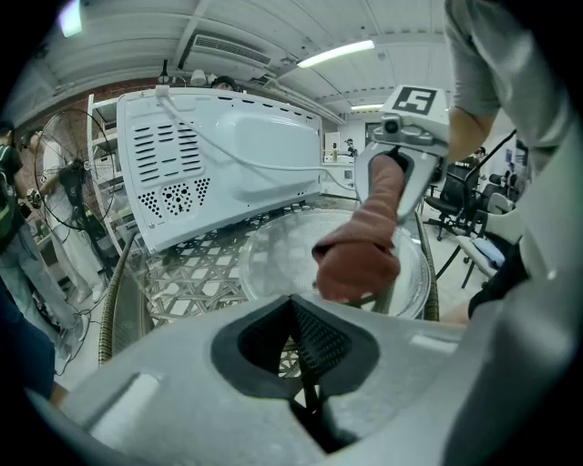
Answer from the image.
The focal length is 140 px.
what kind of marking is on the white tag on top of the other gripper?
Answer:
a black and white square marker
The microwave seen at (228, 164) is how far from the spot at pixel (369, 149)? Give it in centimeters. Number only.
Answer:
22
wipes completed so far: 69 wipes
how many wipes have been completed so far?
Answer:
69 wipes
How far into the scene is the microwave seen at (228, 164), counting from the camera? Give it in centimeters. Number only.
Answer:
21
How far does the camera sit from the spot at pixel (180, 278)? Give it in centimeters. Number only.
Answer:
16
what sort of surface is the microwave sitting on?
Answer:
a woven wicker-style table
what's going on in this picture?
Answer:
a gripper holds a reddish-brown cloth-like item over a round clear glass plate on a woven table, with a white microwave behind it and people in the room.
